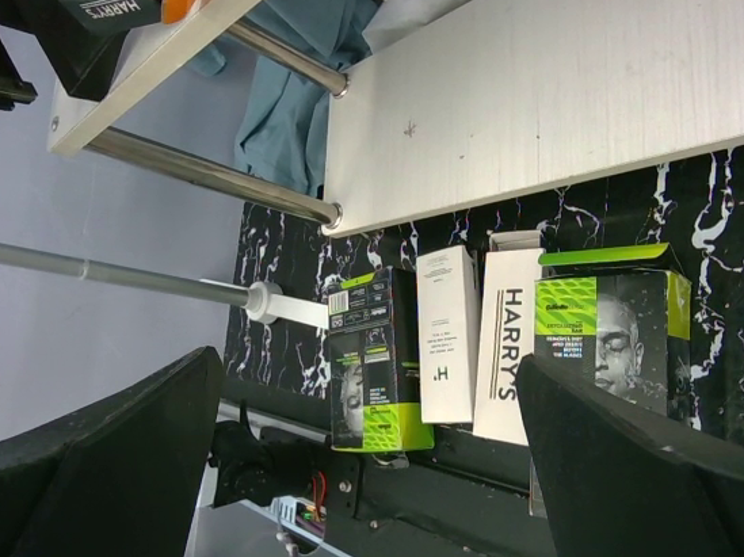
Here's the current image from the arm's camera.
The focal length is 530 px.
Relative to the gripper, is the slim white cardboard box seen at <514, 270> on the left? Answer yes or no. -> No
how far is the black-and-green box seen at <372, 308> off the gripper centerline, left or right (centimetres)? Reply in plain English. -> The sideways correction needed to align the end effector with the black-and-green box seen at <372, 308> is 0.5 cm to the right.
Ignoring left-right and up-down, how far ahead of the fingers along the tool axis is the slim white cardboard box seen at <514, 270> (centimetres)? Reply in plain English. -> Measured along the approach axis, the fingertips are short of the slim white cardboard box seen at <514, 270> by 23.4 cm.
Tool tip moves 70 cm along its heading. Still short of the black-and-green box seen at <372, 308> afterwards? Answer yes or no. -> No
